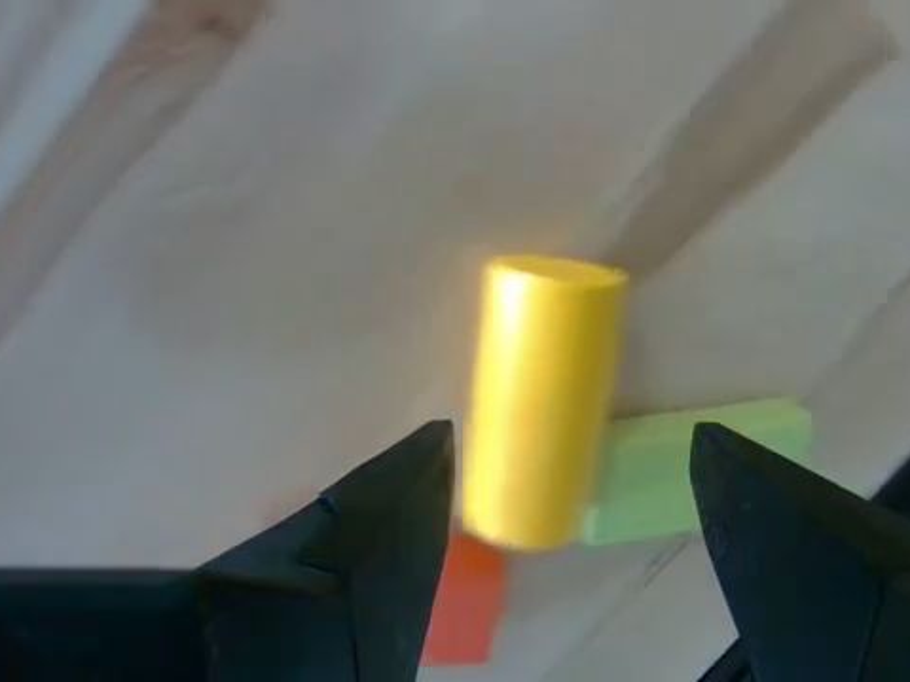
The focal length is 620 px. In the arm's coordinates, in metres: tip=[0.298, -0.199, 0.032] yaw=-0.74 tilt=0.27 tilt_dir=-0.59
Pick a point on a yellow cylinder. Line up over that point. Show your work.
Yellow cylinder: at (541, 402)
Where the gripper would land: (550, 409)
Error right in the image ~ -0.002 m
Error up in the image ~ 0.002 m
Image right, in the arm's axes = (cos(yaw), sin(yaw)) = (cos(-0.74), sin(-0.74)) = (0.738, -0.674)
Image up, in the arm's axes = (-sin(yaw), cos(yaw)) = (0.674, 0.738)
Move = error right * image right + error up * image up = -0.002 * (0.738, -0.674) + 0.002 * (0.674, 0.738) = (0.000, 0.003) m
Goal = tip + move = (0.298, -0.199) + (0.000, 0.003) = (0.298, -0.196) m
Length of the move = sqrt(0.000**2 + 0.003**2) = 0.003 m
Lined up already (within 0.02 m)? 0.003 < 0.02, so yes
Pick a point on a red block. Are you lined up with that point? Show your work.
Red block: at (467, 597)
Where the gripper would land: (550, 409)
Error right in the image ~ -0.017 m
Error up in the image ~ -0.057 m
Image right, in the arm's axes = (cos(yaw), sin(yaw)) = (cos(-0.74), sin(-0.74)) = (0.738, -0.674)
Image up, in the arm's axes = (-sin(yaw), cos(yaw)) = (0.674, 0.738)
Move = error right * image right + error up * image up = -0.017 * (0.738, -0.674) + (-0.057) * (0.674, 0.738) = (-0.051, -0.031) m
Goal = tip + move = (0.298, -0.199) + (-0.051, -0.031) = (0.247, -0.230) m
Length of the move = sqrt((-0.051)**2 + (-0.031)**2) = 0.060 m
Lined up (within 0.02 m)? 0.060 >= 0.02, so no
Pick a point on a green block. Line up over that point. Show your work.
Green block: at (651, 482)
Where the gripper would land: (550, 409)
Error right in the image ~ 0.032 m
Error up in the image ~ -0.030 m
Image right, in the arm's axes = (cos(yaw), sin(yaw)) = (cos(-0.74), sin(-0.74)) = (0.738, -0.674)
Image up, in the arm's axes = (-sin(yaw), cos(yaw)) = (0.674, 0.738)
Move = error right * image right + error up * image up = 0.032 * (0.738, -0.674) + (-0.030) * (0.674, 0.738) = (0.003, -0.044) m
Goal = tip + move = (0.298, -0.199) + (0.003, -0.044) = (0.301, -0.243) m
Length of the move = sqrt(0.003**2 + (-0.044)**2) = 0.044 m
Lined up already (within 0.02 m)? 0.044 >= 0.02, so no
